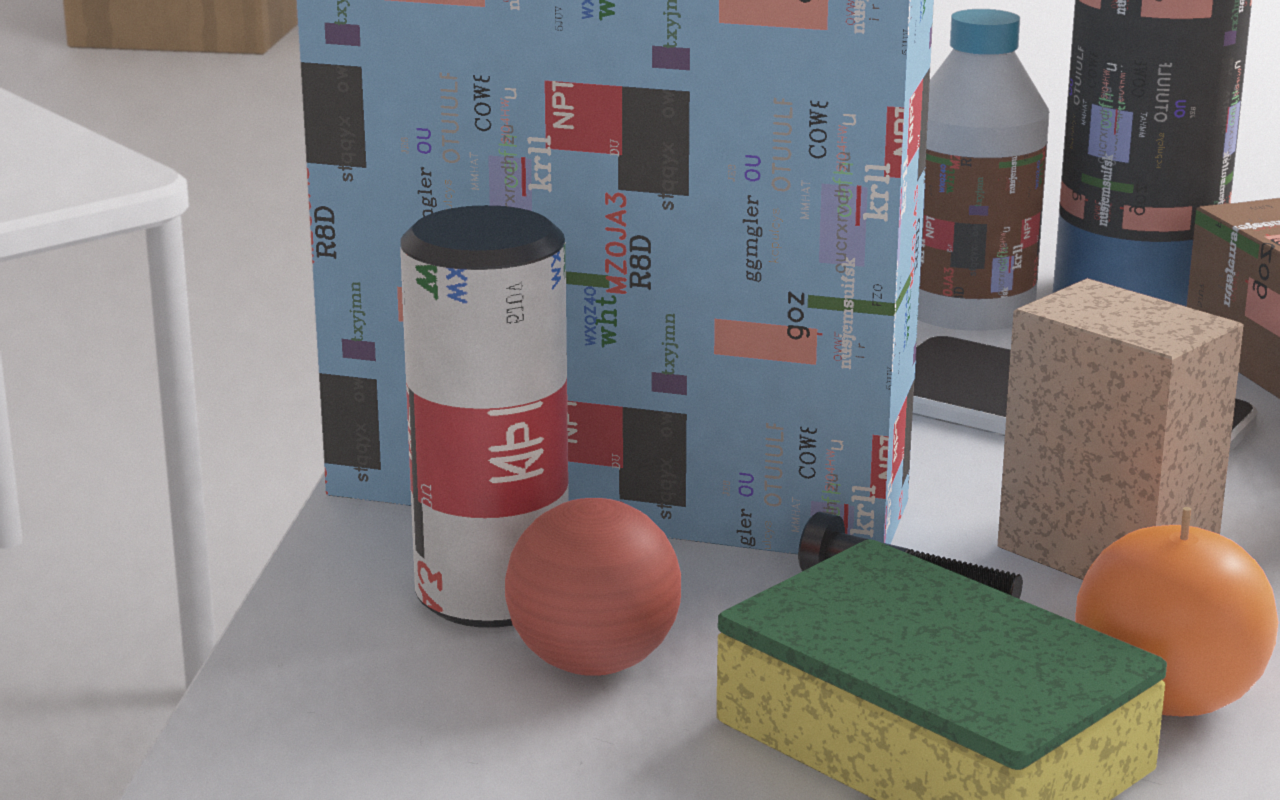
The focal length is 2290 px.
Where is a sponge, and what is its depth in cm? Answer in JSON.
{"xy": [936, 685], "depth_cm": 65.9}
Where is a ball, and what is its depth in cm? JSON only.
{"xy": [593, 586], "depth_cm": 70.8}
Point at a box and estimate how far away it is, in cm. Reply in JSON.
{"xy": [1113, 421], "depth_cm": 77.2}
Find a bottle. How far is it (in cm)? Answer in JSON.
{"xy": [982, 178], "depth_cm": 99.3}
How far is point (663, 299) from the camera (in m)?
0.795
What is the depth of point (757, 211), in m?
0.773
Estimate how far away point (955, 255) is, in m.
1.009
